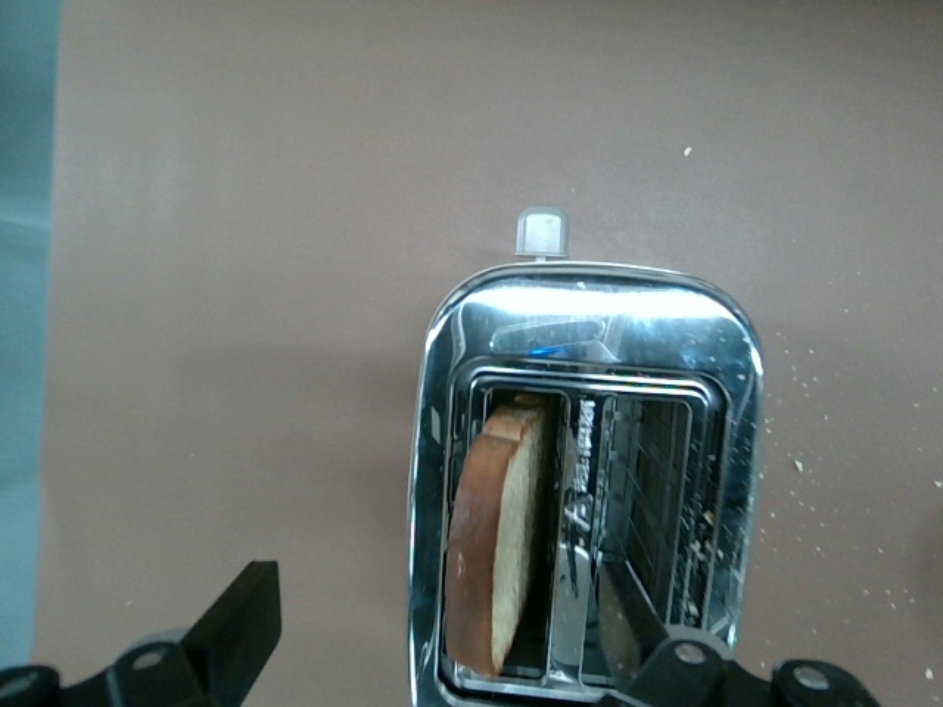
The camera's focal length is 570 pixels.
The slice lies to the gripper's right.
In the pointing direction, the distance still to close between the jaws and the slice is four centimetres.
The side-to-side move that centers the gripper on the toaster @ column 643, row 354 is eight centimetres to the right.
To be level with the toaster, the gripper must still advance eight centimetres.
